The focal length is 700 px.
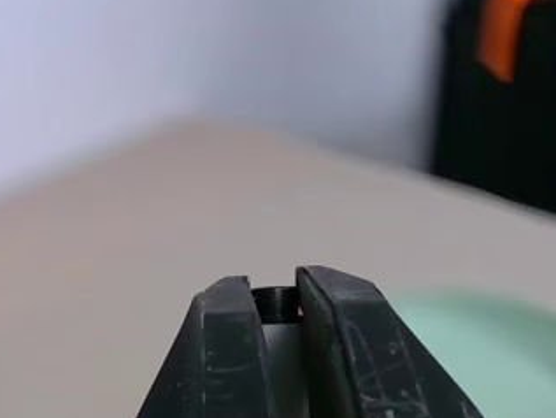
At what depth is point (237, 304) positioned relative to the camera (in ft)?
0.27

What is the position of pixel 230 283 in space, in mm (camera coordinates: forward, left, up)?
(91, 6, -10)

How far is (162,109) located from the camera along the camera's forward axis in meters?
0.83

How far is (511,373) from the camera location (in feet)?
1.49

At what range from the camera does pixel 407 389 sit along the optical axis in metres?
0.07

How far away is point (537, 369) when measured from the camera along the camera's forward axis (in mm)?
452

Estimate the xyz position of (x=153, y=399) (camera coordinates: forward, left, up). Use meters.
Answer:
(0.070, 0.013, -0.020)

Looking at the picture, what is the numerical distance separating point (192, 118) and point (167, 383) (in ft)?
2.63

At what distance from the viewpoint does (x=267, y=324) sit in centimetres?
9.4

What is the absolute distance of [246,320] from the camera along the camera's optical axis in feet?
0.26

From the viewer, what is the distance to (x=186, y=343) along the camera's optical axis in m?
0.08

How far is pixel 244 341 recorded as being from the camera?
7.6 centimetres

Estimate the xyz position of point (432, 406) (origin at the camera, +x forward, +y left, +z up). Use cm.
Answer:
(6.8, -1.5, -1.9)
